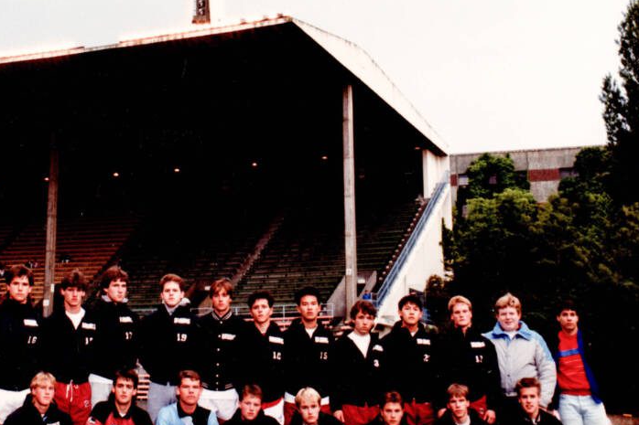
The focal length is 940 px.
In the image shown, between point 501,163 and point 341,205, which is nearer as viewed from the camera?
point 341,205

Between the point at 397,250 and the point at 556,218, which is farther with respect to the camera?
the point at 397,250

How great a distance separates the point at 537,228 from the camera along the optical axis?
90.8ft

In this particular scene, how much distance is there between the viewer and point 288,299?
33.4 meters

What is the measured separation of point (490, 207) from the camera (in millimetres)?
31812

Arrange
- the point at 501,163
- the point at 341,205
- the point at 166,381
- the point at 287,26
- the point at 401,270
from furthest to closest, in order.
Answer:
the point at 501,163
the point at 341,205
the point at 401,270
the point at 287,26
the point at 166,381

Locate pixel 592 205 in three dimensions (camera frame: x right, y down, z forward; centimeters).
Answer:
(1071, -34, 3856)

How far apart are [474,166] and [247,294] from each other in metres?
20.0

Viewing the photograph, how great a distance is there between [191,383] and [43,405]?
1102 millimetres

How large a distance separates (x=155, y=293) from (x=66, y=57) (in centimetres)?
1120

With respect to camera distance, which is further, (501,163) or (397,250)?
(501,163)

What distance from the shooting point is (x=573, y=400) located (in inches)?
318

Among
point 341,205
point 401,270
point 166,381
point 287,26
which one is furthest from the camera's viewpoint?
point 341,205

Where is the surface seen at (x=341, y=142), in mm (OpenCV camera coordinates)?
(873, -2919, 39042)

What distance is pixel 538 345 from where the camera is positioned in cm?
811

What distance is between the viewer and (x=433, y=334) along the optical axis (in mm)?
8272

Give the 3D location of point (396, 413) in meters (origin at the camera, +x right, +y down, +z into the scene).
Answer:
(0.58, 1.52, 7.38)

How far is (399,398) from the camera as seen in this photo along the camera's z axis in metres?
7.53

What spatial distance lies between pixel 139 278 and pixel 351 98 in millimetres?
12550

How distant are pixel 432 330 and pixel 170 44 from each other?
1904 centimetres

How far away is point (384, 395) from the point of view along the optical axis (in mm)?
7844

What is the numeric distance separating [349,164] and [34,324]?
20.9 meters

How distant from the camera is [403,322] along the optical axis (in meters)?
8.19
